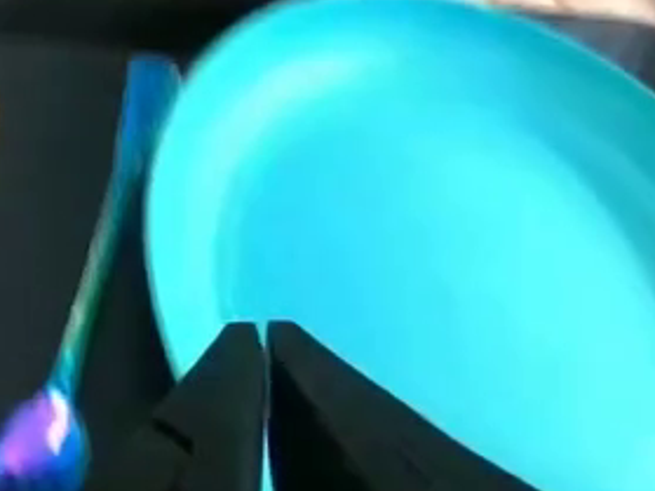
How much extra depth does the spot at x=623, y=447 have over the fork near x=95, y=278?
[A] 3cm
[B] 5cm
B
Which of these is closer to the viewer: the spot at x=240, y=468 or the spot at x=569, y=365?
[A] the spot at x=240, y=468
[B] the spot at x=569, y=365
A
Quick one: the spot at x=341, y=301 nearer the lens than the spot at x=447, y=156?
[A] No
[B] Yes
B
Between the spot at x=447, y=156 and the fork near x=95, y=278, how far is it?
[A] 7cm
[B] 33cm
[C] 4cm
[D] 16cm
D
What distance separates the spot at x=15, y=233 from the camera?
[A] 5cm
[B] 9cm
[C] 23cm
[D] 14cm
C
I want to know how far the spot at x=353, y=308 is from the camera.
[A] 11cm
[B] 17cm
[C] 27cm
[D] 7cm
C
